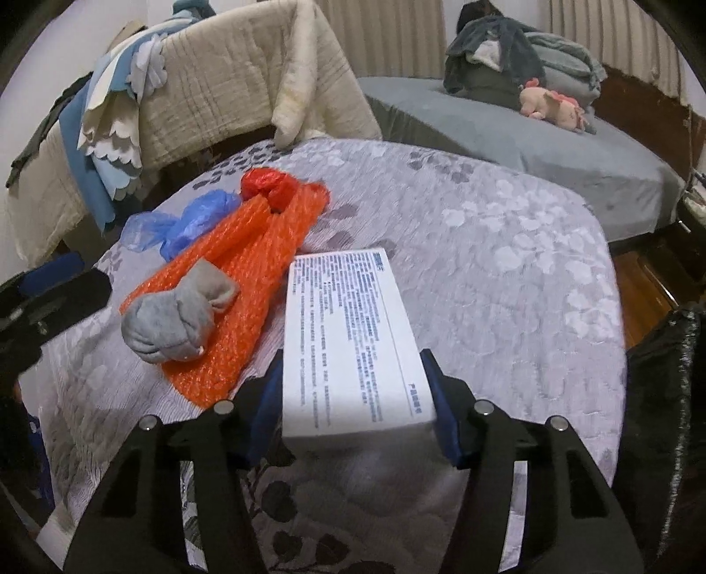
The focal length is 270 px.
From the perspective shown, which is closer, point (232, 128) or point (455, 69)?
point (232, 128)

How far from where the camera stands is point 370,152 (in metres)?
0.325

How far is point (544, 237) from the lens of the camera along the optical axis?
19.2 cm

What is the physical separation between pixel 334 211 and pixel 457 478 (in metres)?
0.226

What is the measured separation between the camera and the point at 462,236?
7.99 inches

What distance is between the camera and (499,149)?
465 millimetres

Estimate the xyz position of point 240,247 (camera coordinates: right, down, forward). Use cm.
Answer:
(-8.2, -3.0, 18.0)

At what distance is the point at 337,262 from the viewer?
14.7 cm

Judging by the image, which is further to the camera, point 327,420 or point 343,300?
point 343,300

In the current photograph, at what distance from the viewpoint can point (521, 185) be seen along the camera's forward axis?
0.828 ft

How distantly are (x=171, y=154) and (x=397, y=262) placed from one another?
1.700 ft

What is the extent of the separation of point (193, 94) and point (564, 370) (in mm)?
615

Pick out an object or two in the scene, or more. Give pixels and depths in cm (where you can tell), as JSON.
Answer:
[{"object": "white printed box", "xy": [349, 331], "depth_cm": 11.5}, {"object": "black-lined bin", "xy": [666, 398]}]

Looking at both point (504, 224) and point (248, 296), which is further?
point (504, 224)

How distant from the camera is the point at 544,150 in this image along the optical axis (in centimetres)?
45.8

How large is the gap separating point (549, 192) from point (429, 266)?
20.8 centimetres

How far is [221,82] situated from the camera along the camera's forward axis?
13.12 inches

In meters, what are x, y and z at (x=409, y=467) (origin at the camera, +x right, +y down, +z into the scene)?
(0.025, 0.081, 0.103)
